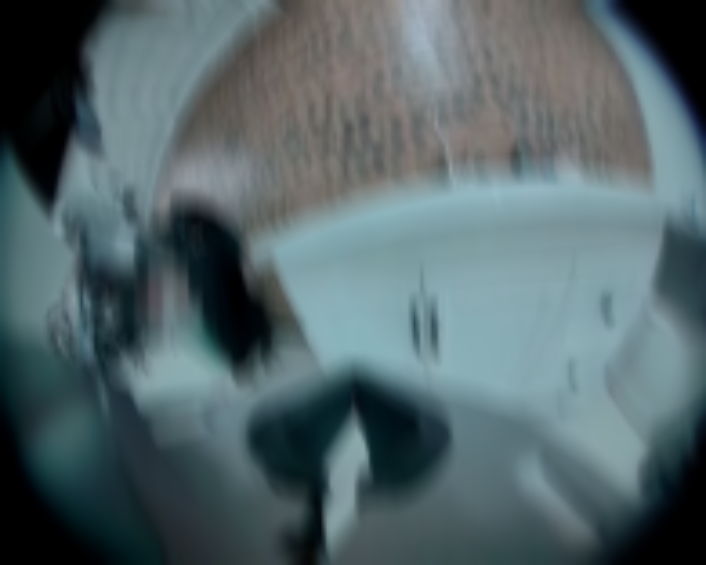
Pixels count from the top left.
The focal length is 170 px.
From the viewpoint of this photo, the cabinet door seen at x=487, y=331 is 27cm away.
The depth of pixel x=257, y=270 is 118cm.
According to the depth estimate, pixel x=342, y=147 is 60cm from the camera.
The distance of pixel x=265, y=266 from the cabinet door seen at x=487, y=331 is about 127cm.
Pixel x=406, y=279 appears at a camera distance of 29cm.
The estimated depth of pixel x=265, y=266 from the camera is 113cm.
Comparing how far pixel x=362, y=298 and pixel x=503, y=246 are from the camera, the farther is pixel x=362, y=298.
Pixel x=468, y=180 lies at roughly 16cm from the camera.
